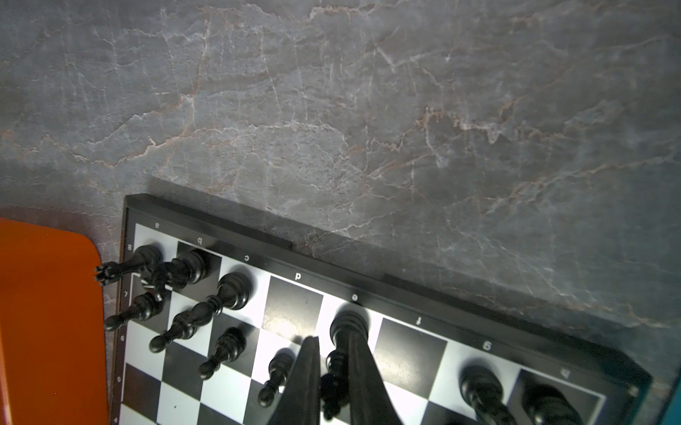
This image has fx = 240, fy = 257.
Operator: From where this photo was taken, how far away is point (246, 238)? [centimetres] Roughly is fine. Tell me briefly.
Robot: Along the camera's viewing axis, point (246, 238) is 14 cm out.
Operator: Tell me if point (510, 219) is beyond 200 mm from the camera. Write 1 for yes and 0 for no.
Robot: 0
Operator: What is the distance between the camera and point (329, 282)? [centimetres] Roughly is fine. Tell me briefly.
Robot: Point (329, 282) sits 12 cm from the camera.
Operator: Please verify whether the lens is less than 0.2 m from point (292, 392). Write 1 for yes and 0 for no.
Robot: 1
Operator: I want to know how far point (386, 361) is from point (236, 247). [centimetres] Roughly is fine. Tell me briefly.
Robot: The distance separating point (386, 361) and point (236, 247) is roughly 10 cm.
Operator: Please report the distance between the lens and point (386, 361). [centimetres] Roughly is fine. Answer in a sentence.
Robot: From the viewpoint of this photo, point (386, 361) is 12 cm away.
